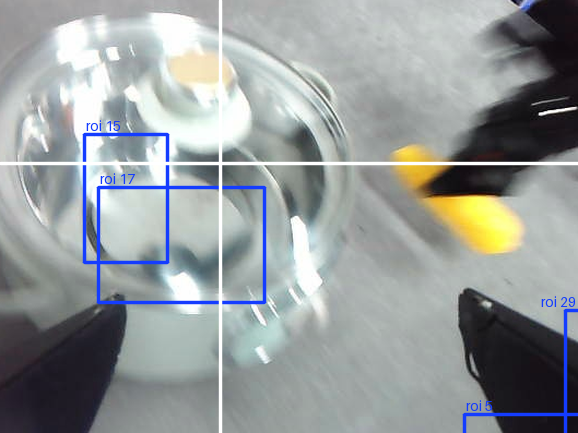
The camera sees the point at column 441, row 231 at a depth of 53.8 cm.
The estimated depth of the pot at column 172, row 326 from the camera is 28.7 cm.
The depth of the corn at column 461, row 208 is 43.8 cm.
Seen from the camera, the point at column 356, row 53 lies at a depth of 68.4 cm.
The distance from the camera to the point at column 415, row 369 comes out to 43.8 cm.
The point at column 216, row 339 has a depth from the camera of 30.8 cm.
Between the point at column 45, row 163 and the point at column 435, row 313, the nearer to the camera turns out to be the point at column 45, row 163.
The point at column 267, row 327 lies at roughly 31.9 cm from the camera.
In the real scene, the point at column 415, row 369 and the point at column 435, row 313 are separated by 6.3 cm, point to point.
